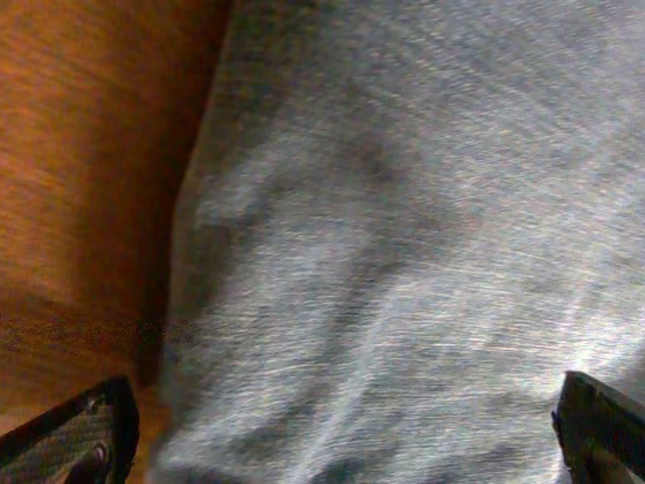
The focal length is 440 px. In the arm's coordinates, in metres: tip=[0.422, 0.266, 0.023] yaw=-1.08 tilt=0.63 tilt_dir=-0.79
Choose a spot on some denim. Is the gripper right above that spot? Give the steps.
Denim: pixel (458, 230)
Where the gripper would land: (338, 389)
Error right in the image ≈ 0.036 m
Error up in the image ≈ 0.032 m
Image right, in the arm's axes = (cos(yaw), sin(yaw)) = (cos(-1.08), sin(-1.08)) = (0.471, -0.882)
Image up, in the arm's axes = (-sin(yaw), cos(yaw)) = (0.882, 0.471)
Move = error right * image right + error up * image up = 0.036 * (0.471, -0.882) + 0.032 * (0.882, 0.471) = (0.045, -0.017) m
New position = tip + move = (0.422, 0.266) + (0.045, -0.017) = (0.467, 0.249) m
Length of the move = sqrt(0.045^2 + (-0.017)^2) = 0.048 m
Lined up (within 0.02 m)? 0.048 >= 0.02, so no
